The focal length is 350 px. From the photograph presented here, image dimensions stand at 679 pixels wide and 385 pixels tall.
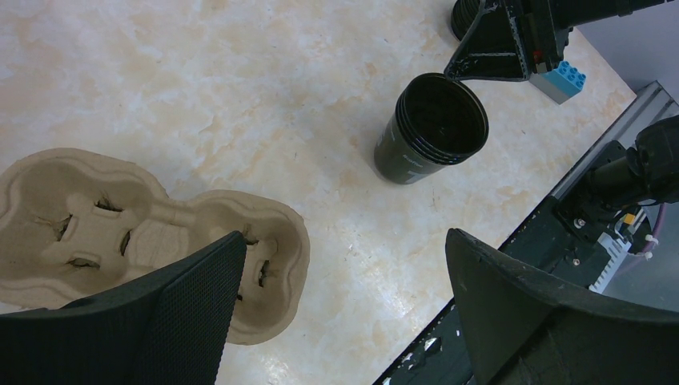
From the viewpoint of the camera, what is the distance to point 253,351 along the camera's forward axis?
31.0 centimetres

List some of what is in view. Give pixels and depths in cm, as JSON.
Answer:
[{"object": "pulp cup carrier", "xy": [88, 208], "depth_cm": 27.0}]

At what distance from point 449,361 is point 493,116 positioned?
12.96 inches

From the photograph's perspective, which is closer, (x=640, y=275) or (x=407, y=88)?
(x=407, y=88)

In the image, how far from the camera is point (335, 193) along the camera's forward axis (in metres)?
0.382

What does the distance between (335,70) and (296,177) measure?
0.156 meters

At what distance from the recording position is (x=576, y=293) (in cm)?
7.9

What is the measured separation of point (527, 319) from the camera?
0.082 metres

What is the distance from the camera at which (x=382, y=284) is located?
0.365 meters

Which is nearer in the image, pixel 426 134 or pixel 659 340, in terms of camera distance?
pixel 659 340

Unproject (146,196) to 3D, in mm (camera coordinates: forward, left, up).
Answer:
(255, 148, -3)

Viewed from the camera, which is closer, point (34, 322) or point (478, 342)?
point (34, 322)

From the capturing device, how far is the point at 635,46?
626mm

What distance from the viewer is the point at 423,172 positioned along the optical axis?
343 mm

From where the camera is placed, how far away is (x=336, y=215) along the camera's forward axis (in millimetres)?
375

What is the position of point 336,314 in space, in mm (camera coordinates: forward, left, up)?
(343, 8, -120)

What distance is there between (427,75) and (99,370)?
319 millimetres

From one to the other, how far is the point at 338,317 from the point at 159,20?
37.9 cm
